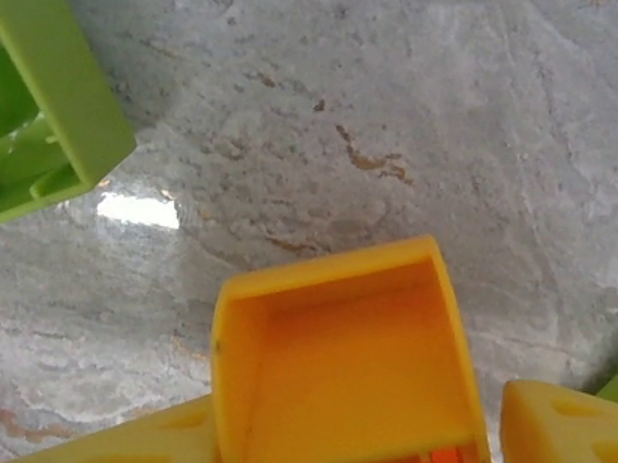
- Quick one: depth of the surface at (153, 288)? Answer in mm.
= 111
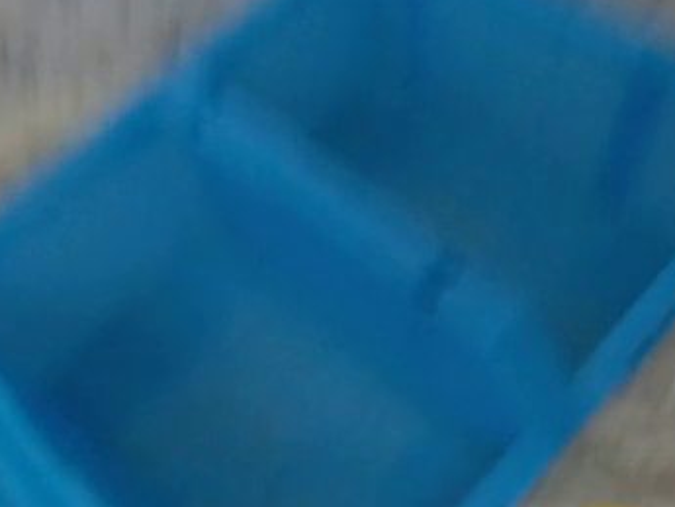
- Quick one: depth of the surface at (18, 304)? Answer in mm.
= 356
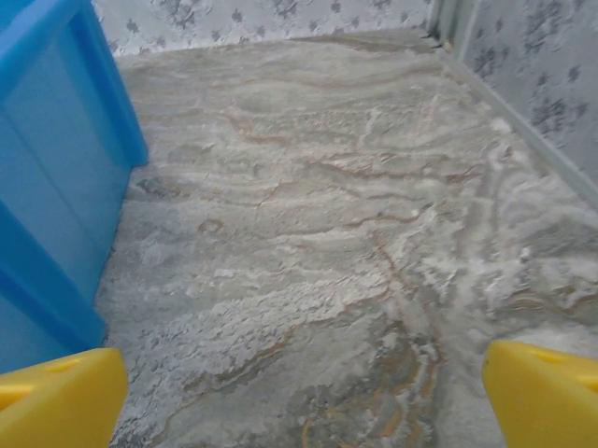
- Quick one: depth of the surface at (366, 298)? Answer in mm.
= 184
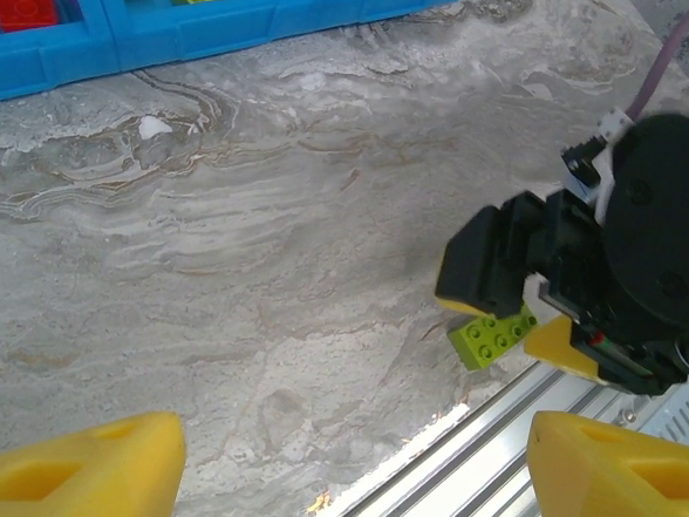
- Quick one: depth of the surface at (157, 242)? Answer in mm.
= 303
